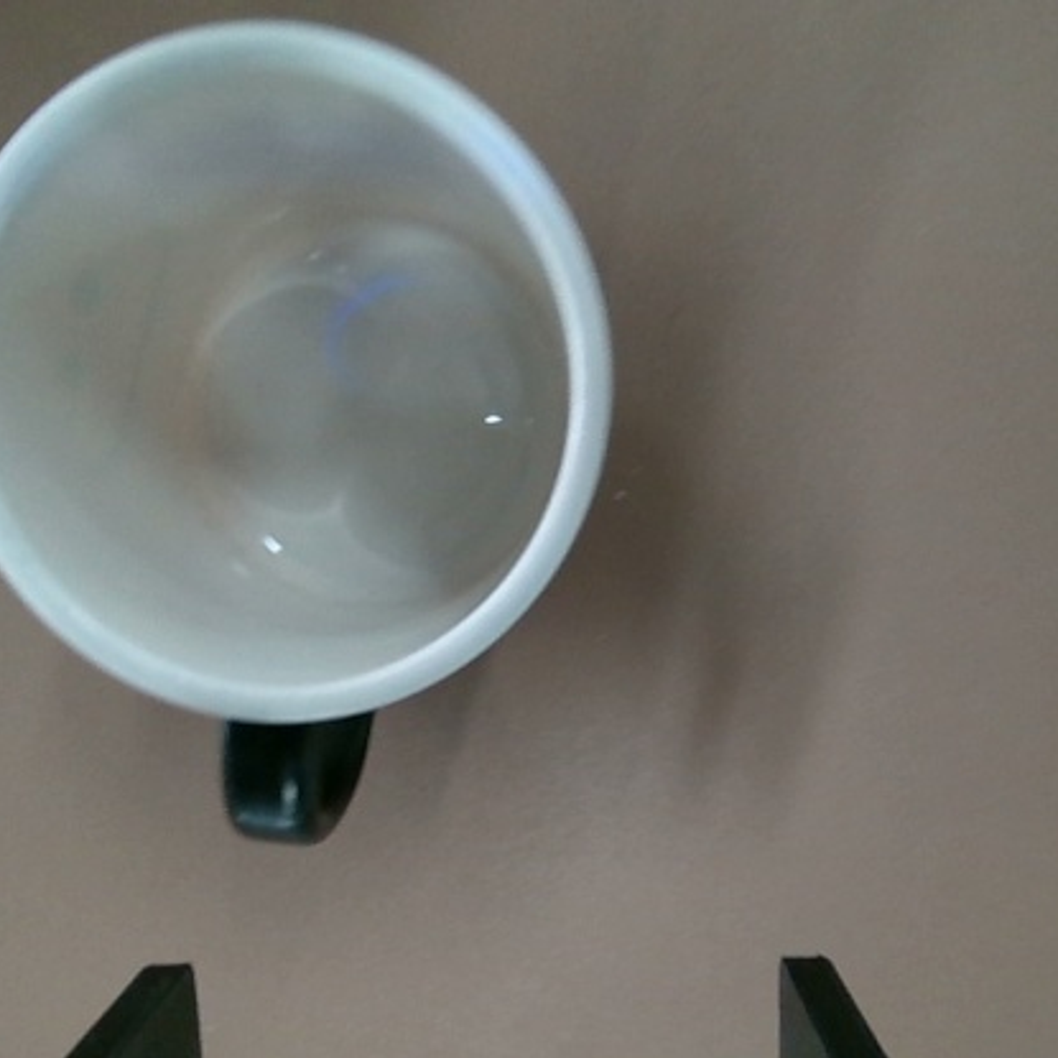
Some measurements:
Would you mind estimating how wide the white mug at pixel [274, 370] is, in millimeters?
It measures about 103 millimeters.
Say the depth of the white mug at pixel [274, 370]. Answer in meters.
It's about 0.21 meters away.
